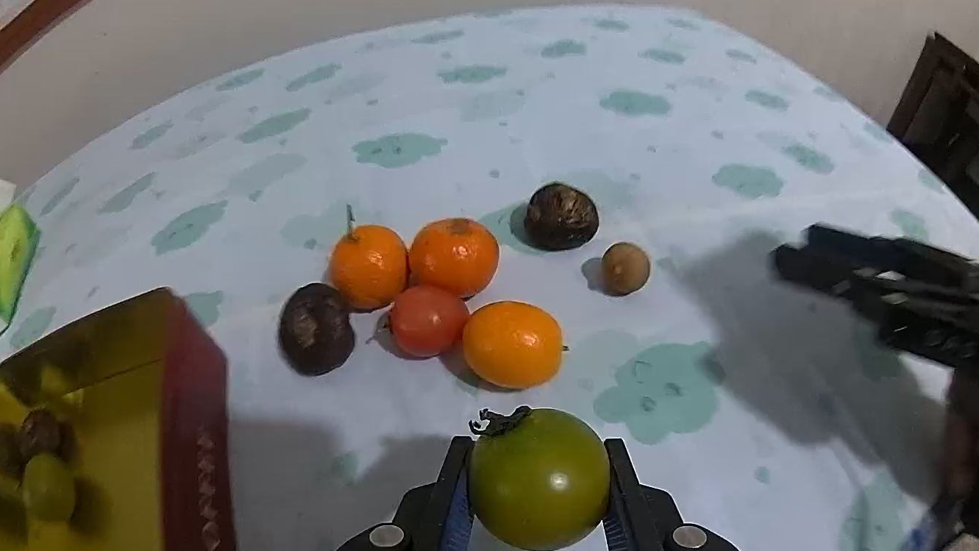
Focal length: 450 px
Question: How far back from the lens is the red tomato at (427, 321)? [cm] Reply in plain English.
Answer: Seen from the camera, the red tomato at (427, 321) lies at a depth of 17.8 centimeters.

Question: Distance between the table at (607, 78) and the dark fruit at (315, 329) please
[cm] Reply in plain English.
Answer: The table at (607, 78) and the dark fruit at (315, 329) are 35.8 centimeters apart.

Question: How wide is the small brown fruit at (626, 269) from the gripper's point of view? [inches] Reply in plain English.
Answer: To grasp the small brown fruit at (626, 269), the gripper must open about 1.0 inches.

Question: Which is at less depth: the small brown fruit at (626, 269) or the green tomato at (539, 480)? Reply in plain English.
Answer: Of the small brown fruit at (626, 269) and the green tomato at (539, 480), nearest the camera position is the green tomato.

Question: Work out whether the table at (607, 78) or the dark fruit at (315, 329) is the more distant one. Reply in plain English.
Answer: Of the table at (607, 78) and the dark fruit at (315, 329), the one with the larger depth is the table.

